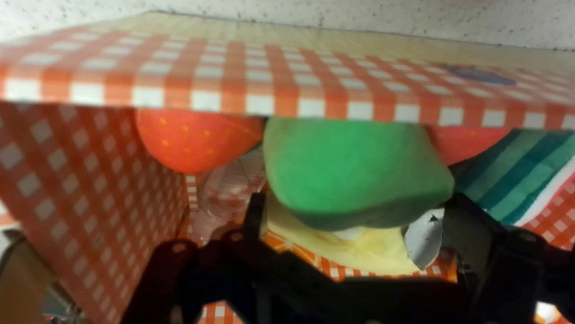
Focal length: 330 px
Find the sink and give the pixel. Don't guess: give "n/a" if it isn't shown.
n/a

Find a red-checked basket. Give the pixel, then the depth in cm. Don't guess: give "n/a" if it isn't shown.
(251, 71), 7.5 cm

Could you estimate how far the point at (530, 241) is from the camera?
11.2 cm.

